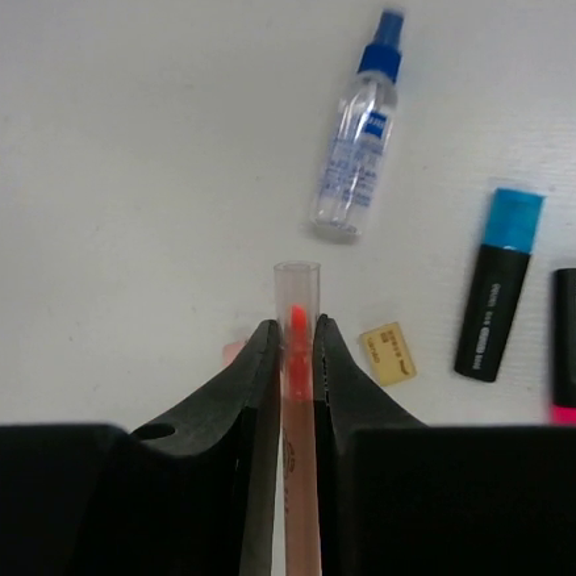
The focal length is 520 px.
Input: To grasp the blue-black highlighter, what opening width is needed (inches)?
Output: 1.0
Input: How far should the jaws open to grab the blue cap at (x=514, y=213) (inches)?
Output: 1.0
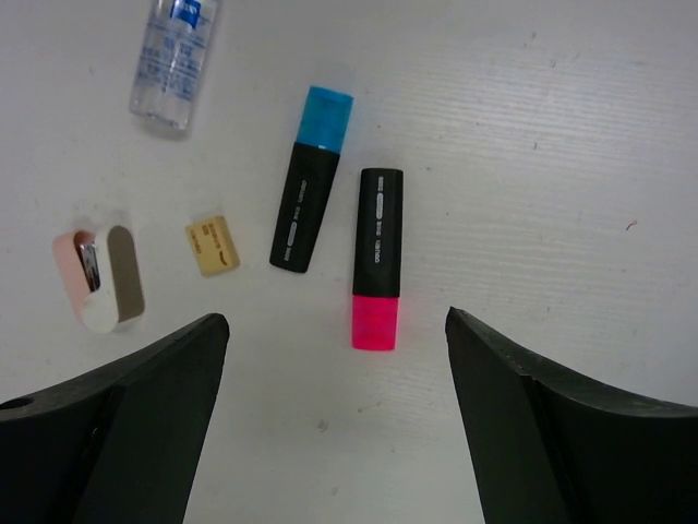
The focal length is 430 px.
Input: To grasp the small tan eraser, what opening width is needed (inches)?
Output: 0.9
Input: How far should the jaws open to grab the pink-and-black highlighter (inches)?
Output: 1.0
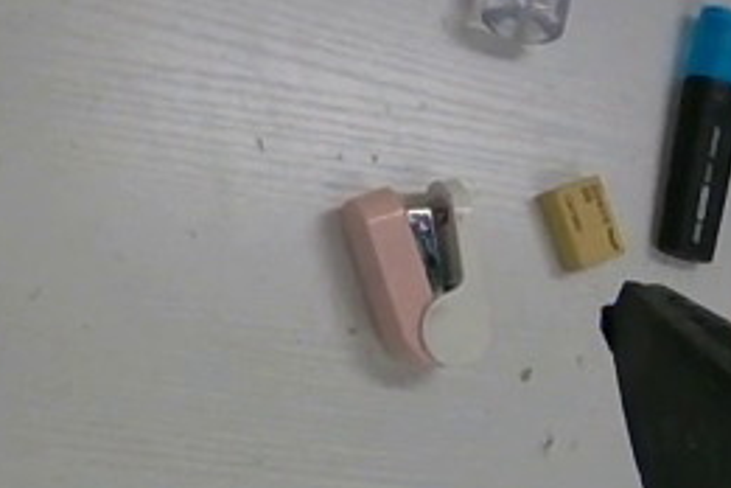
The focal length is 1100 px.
Input: To grasp the pink stapler, what opening width is needed (inches)?
Output: 1.4
